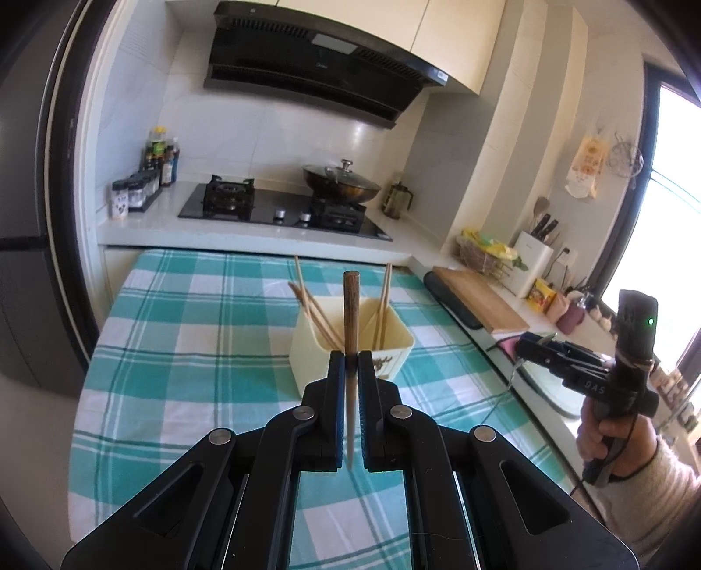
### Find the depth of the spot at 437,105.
Approximately 1084 millimeters.

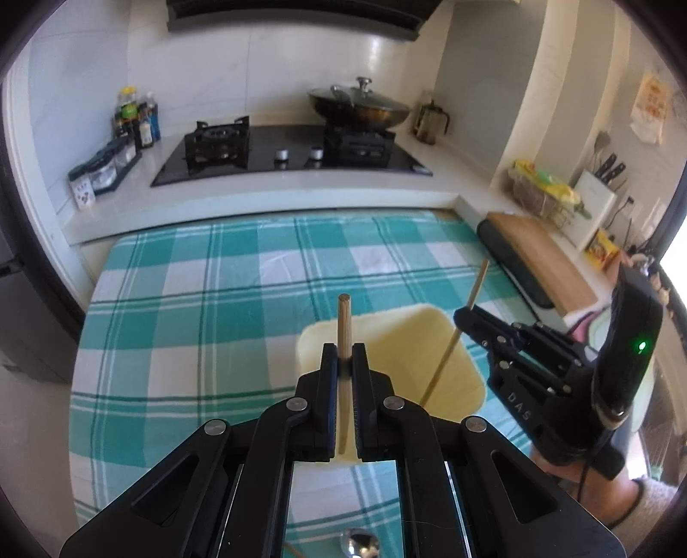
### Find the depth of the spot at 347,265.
Approximately 477 millimeters.

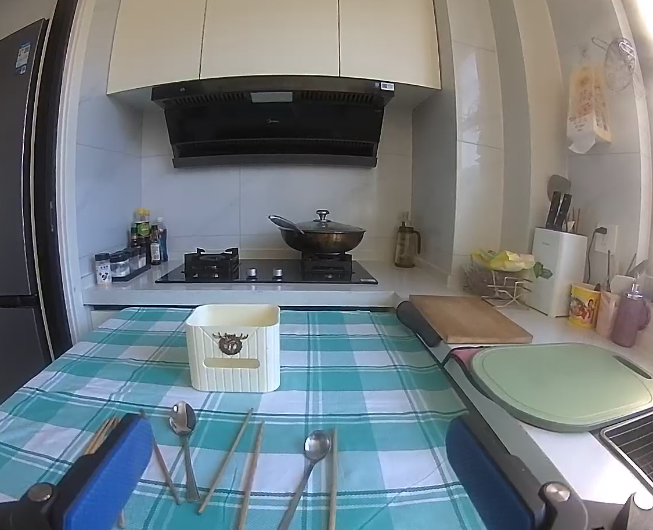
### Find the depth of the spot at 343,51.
Approximately 1140 millimeters.

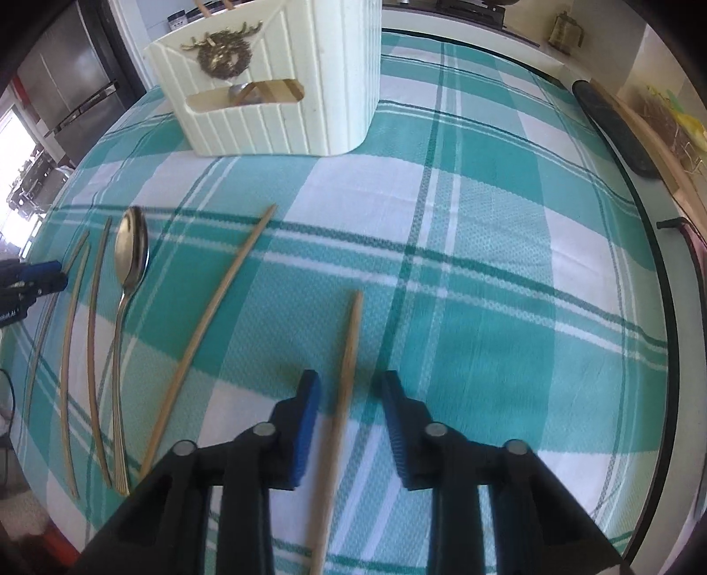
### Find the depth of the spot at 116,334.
Approximately 137 millimeters.

